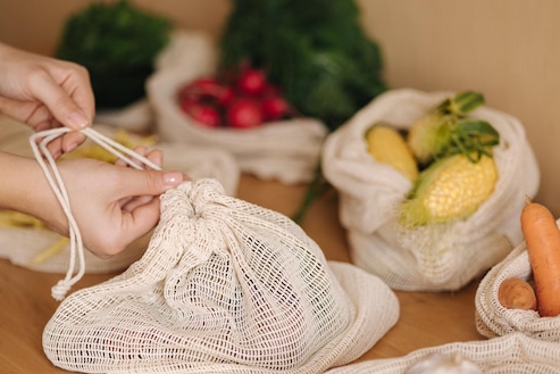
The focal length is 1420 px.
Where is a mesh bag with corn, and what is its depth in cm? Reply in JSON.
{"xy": [429, 187], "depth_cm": 132.0}
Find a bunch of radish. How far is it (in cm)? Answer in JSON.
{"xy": [234, 99], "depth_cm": 169.0}
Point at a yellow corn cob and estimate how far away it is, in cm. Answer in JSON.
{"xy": [449, 191], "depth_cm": 131.2}
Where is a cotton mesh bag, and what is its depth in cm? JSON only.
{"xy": [220, 308], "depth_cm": 121.3}
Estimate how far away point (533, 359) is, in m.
1.134
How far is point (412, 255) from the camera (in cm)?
133.2
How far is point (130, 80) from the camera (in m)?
1.812
